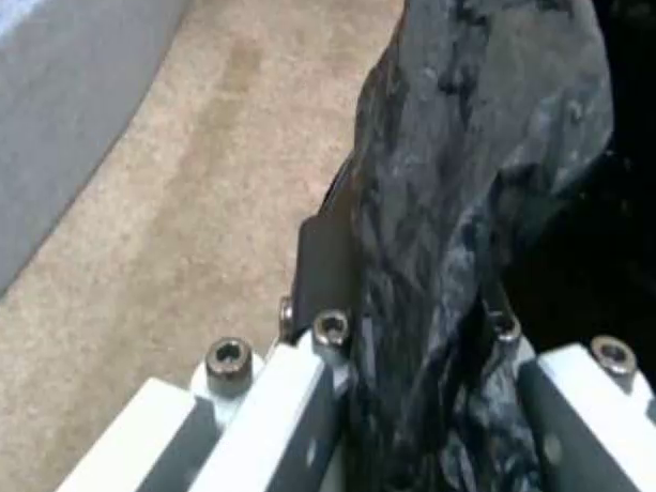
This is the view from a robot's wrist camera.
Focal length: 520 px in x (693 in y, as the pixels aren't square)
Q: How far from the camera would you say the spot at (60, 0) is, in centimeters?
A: Somewhere near 46.5 centimeters.
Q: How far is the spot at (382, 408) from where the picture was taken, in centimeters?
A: Close to 10.1 centimeters.
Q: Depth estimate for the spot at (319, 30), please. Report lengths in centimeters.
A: Depth: 76.5 centimeters.
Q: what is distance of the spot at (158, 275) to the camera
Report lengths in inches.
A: Roughly 20.5 inches.
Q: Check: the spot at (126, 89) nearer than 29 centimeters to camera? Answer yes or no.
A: no
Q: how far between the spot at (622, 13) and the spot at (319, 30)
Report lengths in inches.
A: Roughly 25.1 inches in a straight line.
